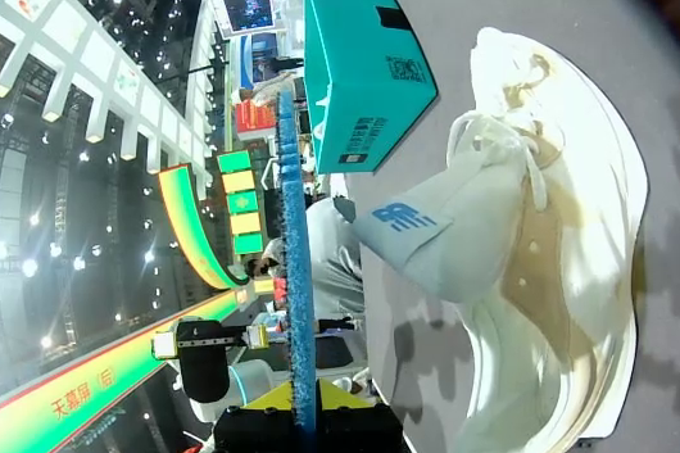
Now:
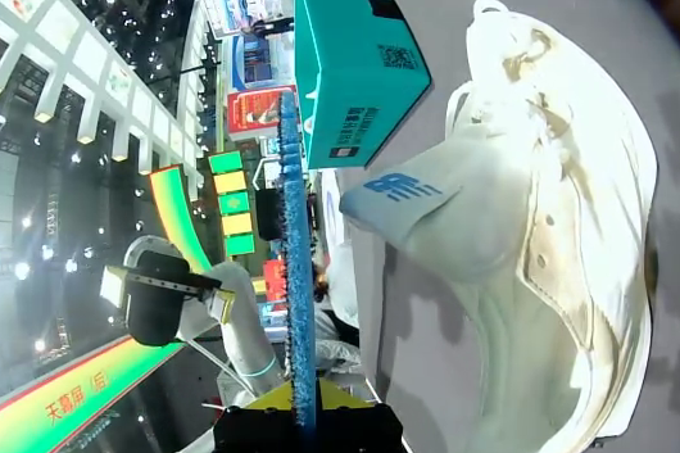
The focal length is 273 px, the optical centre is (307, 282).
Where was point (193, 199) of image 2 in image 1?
[201, 198]
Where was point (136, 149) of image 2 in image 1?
[144, 148]
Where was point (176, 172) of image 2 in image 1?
[184, 171]
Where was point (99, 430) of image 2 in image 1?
[104, 427]
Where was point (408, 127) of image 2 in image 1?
[415, 136]
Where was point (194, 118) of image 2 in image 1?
[202, 118]
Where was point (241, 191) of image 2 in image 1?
[250, 191]
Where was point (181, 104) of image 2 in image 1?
[189, 103]
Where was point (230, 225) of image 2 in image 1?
[238, 224]
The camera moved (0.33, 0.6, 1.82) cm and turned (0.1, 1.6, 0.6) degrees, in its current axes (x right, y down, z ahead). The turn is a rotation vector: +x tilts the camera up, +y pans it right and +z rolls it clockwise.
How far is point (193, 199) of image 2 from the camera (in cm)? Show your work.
Same point in image 1: (201, 198)
Lens distortion: too large to triangulate
Estimated depth ≈ 707.9 cm
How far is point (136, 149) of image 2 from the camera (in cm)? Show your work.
Same point in image 1: (144, 148)
Lens distortion: too large to triangulate
Estimated depth ≈ 569.1 cm
